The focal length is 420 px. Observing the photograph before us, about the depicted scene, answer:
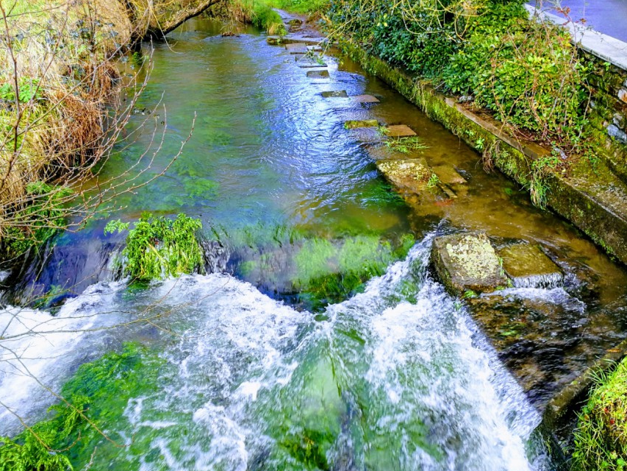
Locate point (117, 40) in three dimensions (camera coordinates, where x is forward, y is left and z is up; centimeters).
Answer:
(927, 436, 435)

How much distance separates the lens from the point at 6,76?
4.77m

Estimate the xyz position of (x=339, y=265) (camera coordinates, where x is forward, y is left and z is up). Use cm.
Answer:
(466, -30, -33)

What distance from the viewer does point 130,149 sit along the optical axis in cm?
639

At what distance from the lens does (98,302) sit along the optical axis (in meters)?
4.27

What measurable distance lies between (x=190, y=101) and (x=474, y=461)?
7.46 m

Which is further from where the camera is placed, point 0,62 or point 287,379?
point 0,62

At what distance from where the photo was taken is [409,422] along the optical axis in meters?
3.28

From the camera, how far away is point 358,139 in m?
6.89

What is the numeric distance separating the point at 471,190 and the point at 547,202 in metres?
0.91

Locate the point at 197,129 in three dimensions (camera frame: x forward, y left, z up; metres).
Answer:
(6.96, 1.94, 1.76)

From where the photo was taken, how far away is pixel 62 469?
2849mm

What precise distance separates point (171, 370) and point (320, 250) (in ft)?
6.56

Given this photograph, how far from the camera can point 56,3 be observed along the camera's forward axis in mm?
6386

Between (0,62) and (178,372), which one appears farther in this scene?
(0,62)

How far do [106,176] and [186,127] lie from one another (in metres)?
1.78

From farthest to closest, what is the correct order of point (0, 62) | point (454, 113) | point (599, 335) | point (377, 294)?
point (454, 113) → point (0, 62) → point (377, 294) → point (599, 335)

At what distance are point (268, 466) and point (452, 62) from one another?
6635mm

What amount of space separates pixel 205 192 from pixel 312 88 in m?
4.54

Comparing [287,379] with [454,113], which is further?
[454,113]

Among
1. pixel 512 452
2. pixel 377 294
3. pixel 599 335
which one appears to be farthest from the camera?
pixel 377 294

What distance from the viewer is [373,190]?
18.4 ft

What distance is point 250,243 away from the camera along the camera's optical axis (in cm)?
481
